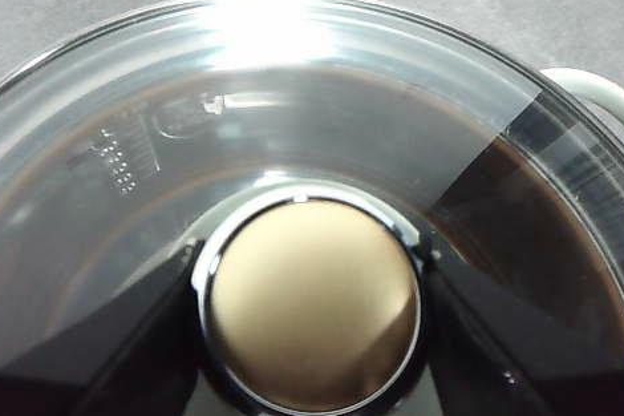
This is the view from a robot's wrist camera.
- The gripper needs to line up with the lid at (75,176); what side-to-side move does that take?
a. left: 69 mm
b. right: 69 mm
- a
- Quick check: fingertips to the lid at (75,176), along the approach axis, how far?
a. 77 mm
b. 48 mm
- b
